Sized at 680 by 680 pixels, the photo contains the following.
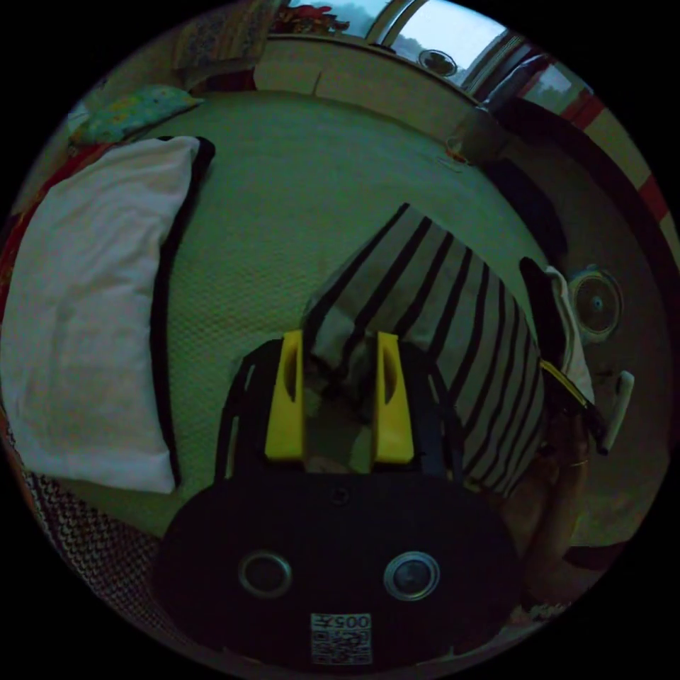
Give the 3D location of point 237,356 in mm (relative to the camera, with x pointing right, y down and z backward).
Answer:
(-120, 10, -204)

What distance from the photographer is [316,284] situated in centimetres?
25.6

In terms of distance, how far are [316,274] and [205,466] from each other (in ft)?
0.939

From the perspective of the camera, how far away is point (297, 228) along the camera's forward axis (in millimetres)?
269

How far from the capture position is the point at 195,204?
22.4 centimetres

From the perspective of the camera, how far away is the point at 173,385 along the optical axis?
0.595 ft

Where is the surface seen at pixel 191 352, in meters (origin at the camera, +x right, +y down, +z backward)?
(-0.184, 0.006, -0.197)

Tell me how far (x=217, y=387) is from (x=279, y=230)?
0.231 meters

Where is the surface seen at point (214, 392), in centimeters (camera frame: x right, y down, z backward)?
(-15.0, 5.2, -19.7)

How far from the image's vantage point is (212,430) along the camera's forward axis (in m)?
0.190

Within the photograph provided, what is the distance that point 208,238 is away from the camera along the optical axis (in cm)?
21.9

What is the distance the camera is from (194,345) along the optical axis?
0.199 metres

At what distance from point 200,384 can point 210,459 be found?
0.298 ft

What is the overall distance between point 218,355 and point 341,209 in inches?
11.96

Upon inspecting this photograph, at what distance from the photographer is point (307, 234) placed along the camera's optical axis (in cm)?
27.1

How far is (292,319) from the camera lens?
0.235 metres
